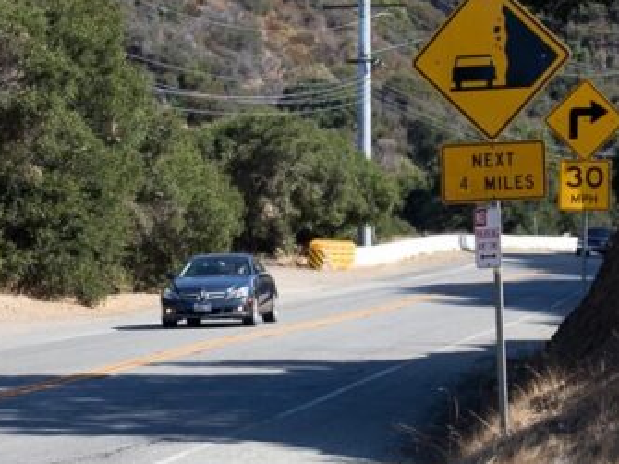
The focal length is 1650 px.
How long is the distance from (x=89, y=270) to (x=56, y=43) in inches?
259

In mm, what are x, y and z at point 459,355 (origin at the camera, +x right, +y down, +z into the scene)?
(2604, 2160, 28864)

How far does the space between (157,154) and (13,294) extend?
38.5ft

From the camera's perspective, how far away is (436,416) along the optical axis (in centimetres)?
1895

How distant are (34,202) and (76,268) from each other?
2.28 m

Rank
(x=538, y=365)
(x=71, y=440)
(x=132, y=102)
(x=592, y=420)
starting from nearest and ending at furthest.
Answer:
(x=592, y=420) → (x=71, y=440) → (x=538, y=365) → (x=132, y=102)

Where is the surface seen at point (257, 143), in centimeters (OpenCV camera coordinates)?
(-233, -398, 7412)

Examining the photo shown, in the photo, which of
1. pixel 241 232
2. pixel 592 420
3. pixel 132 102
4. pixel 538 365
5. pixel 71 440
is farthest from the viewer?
pixel 241 232

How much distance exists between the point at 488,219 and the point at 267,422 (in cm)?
506

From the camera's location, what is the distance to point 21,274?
4491 centimetres

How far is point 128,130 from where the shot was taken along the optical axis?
166 ft

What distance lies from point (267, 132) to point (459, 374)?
49.8 m

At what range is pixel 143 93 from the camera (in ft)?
175

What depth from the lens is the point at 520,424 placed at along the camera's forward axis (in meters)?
15.0

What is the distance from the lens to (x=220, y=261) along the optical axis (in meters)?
38.3

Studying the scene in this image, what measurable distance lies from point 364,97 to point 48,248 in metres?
28.2

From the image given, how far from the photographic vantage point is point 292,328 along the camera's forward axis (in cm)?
3598

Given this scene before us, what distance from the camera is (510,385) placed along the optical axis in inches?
764

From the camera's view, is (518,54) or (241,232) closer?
(518,54)

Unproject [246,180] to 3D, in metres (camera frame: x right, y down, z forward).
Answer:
(-2.83, -2.32, 74.13)

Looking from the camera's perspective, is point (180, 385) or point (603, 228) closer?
point (180, 385)

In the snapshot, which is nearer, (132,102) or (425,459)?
(425,459)

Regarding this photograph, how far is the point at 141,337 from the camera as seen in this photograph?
33226 mm
